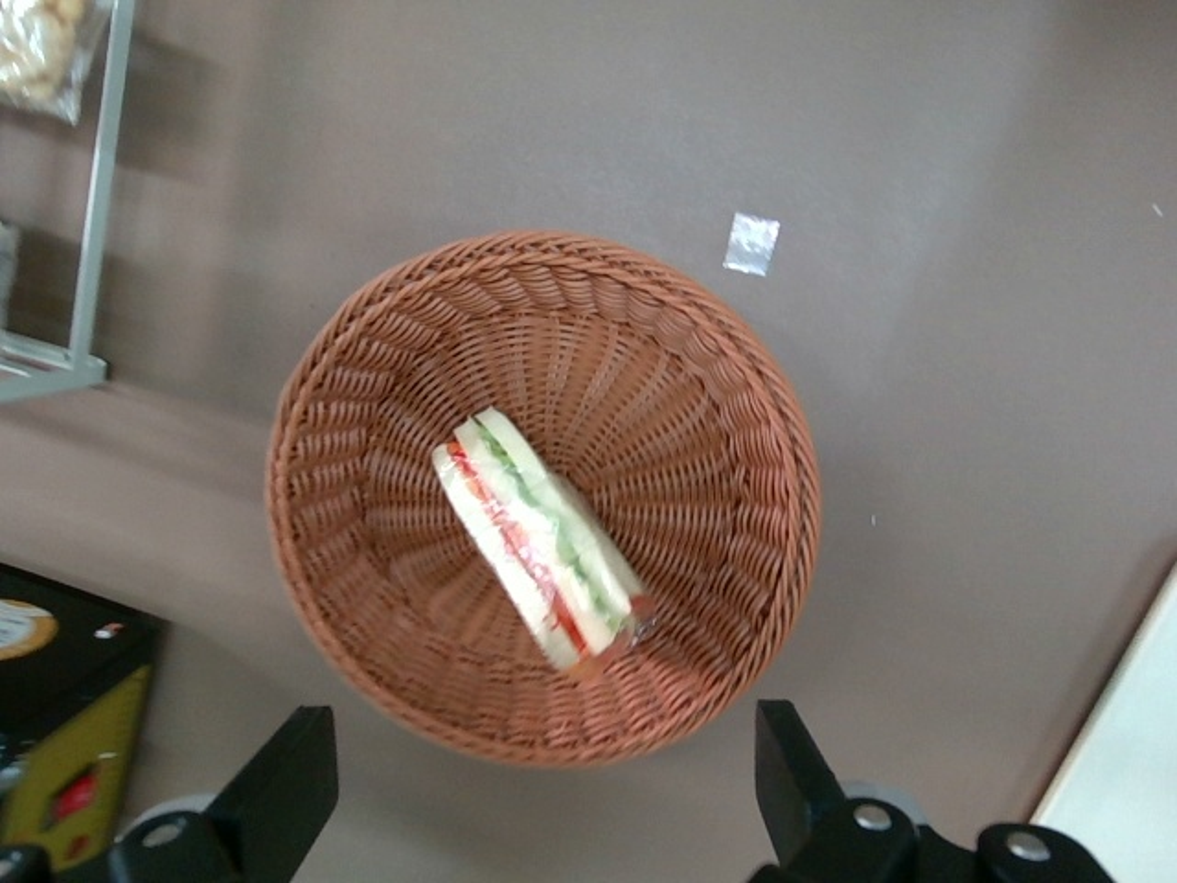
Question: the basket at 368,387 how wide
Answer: 292 millimeters

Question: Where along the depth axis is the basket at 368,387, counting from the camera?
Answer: 398 millimeters

